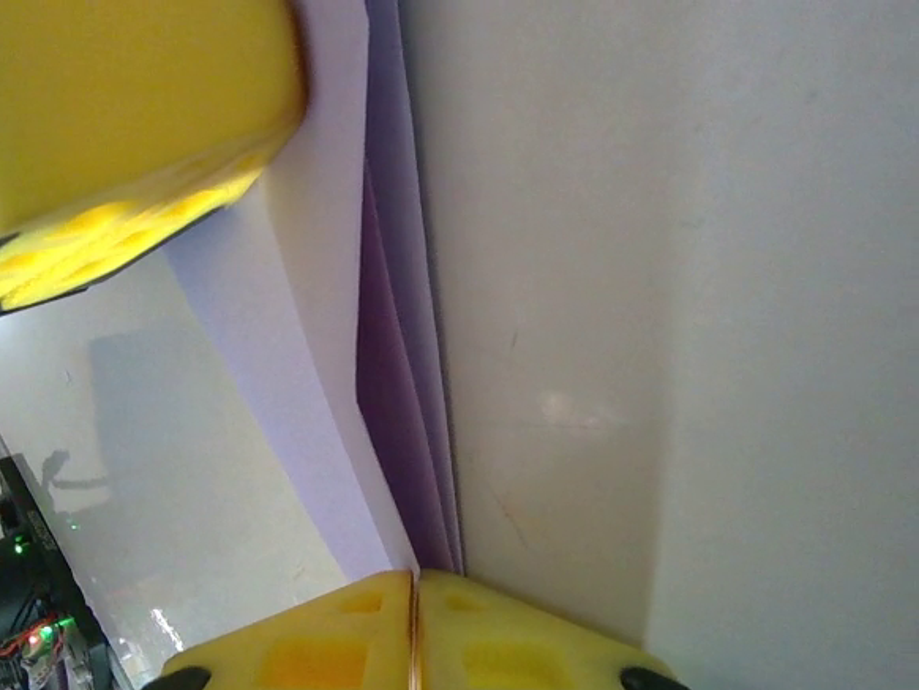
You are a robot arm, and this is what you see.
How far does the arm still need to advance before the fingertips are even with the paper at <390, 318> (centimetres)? 1 cm
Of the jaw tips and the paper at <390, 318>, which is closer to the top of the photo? the paper at <390, 318>
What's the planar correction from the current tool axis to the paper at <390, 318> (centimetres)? 0 cm to the left and 4 cm up
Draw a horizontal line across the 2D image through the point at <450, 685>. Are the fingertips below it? no
